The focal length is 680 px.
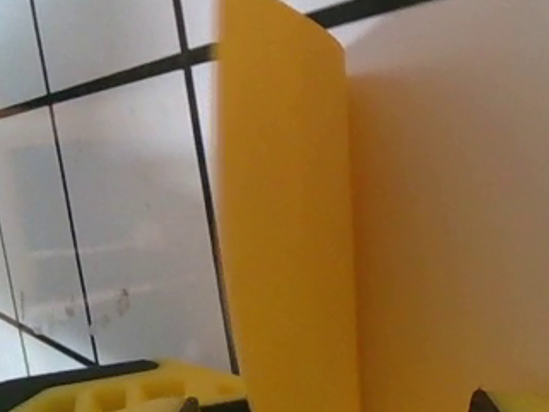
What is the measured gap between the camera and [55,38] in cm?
22.8

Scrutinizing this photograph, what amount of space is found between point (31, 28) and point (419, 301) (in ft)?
0.620

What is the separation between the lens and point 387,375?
12.6 centimetres

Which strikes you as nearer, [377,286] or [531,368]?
[531,368]

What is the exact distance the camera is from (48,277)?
0.285 m

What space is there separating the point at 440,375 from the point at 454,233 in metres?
0.026

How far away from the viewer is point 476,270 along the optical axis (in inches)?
4.11

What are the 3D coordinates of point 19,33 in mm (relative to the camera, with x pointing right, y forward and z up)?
(-95, 256, 65)

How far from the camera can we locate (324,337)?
0.112 m

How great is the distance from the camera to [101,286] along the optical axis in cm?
23.8

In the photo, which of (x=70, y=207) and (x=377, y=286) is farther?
(x=70, y=207)

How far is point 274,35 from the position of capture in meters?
0.091

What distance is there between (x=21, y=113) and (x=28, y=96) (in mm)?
14

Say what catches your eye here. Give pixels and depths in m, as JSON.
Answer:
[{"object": "paper", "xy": [289, 277], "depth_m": 0.101}]

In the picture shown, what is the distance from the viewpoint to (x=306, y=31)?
98 mm

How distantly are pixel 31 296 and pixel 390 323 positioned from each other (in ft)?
0.756

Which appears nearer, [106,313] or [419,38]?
[419,38]

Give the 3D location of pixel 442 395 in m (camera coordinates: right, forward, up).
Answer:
(0.029, 0.116, -0.033)
